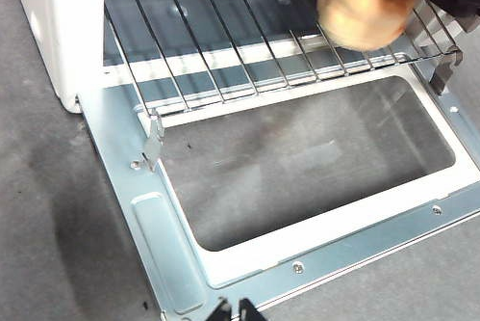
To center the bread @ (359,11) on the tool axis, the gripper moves 8.3 cm right and 9.2 cm up.
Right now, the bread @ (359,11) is 24.2 cm from the gripper tips.
